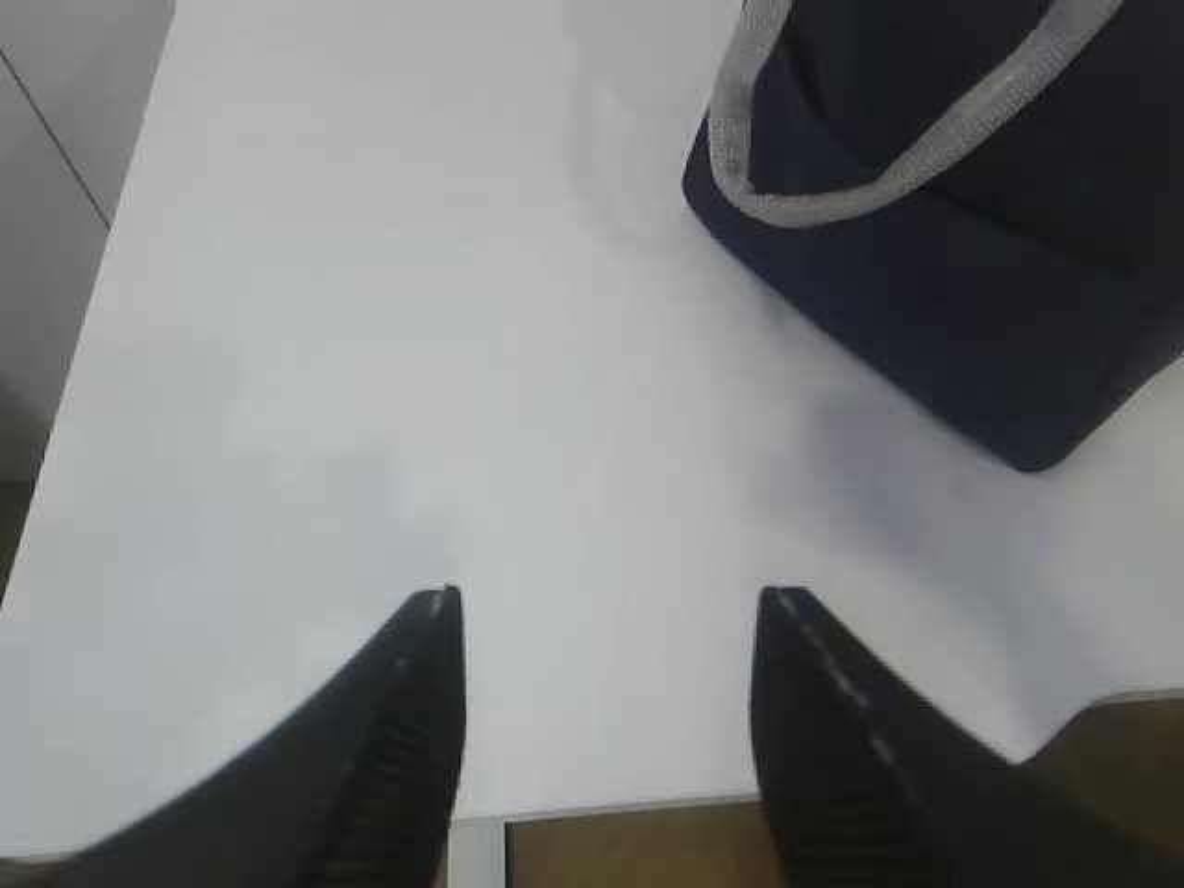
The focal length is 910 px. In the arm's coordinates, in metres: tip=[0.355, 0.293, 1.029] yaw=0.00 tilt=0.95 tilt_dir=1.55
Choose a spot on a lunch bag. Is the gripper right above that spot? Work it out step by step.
Lunch bag: at (964, 261)
Spot straight below the gripper: (579, 875)
Offset right in the image ≈ 0.139 m
Offset up in the image ≈ 0.196 m
Image right, in the arm's axes = (cos(yaw), sin(yaw)) = (cos(0.00), sin(0.00)) = (1.000, 0.000)
Image up, in the arm's axes = (-sin(yaw), cos(yaw)) = (0.000, 1.000)
Move = offset right * image right + offset up * image up = 0.139 * (1.000, 0.000) + 0.196 * (0.000, 1.000) = (0.139, 0.196) m
New position = tip + move = (0.355, 0.293) + (0.139, 0.196) = (0.494, 0.489) m
Length of the move = sqrt(0.139^2 + 0.196^2) = 0.240 m
Lined up (within 0.02 m)? 0.240 >= 0.02, so no
